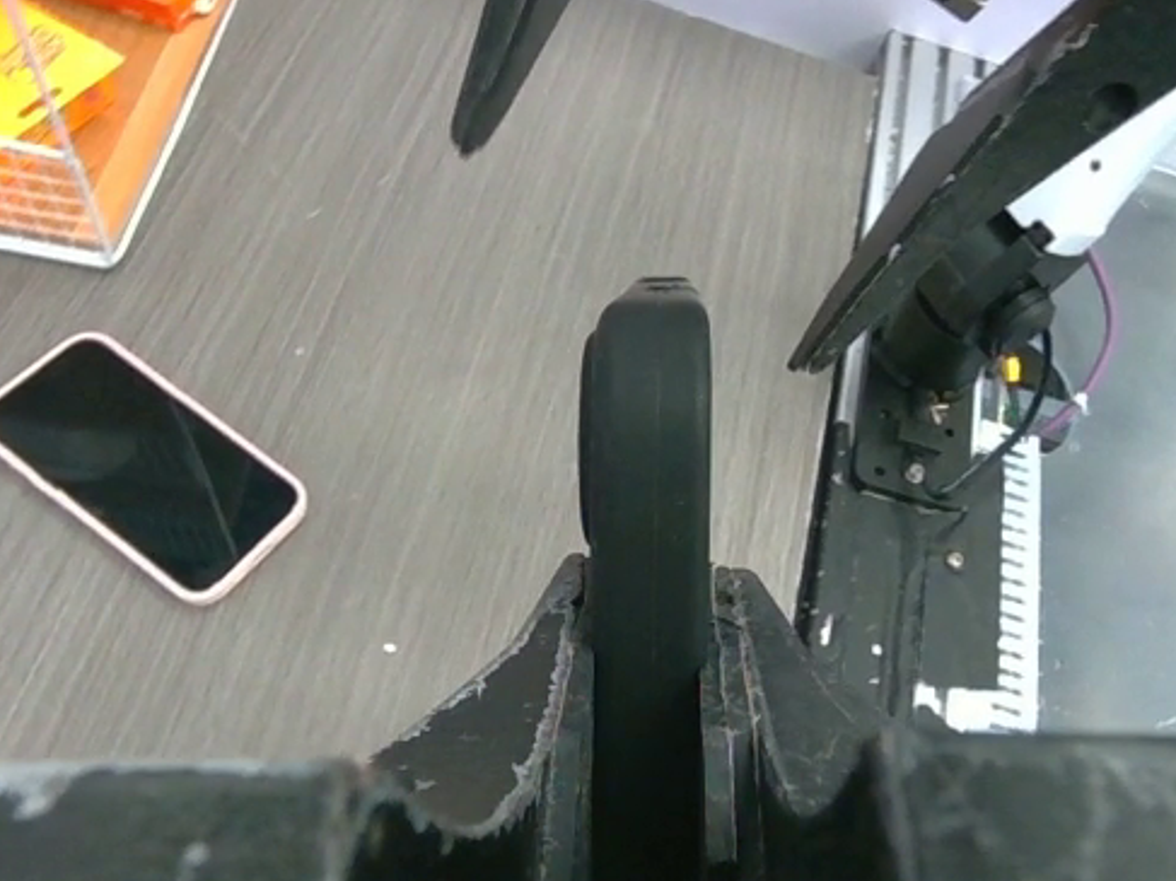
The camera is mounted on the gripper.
| the phone at column 138, row 462 width (real) | 7.4 cm |
| the phone at column 138, row 462 depth (from camera) | 50.1 cm |
| the case at column 648, row 471 depth value | 10.3 cm |
